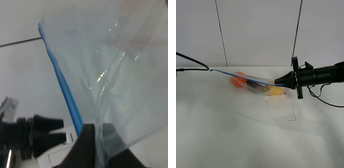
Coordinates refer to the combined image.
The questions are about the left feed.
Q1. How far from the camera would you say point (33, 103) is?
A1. 88.3 cm

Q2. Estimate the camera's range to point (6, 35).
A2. 76.8 cm

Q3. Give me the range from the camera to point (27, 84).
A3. 84.5 cm

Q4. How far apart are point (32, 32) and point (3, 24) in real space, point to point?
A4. 9.9 cm

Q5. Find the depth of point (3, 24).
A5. 74.1 cm

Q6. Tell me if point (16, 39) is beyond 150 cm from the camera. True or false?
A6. False

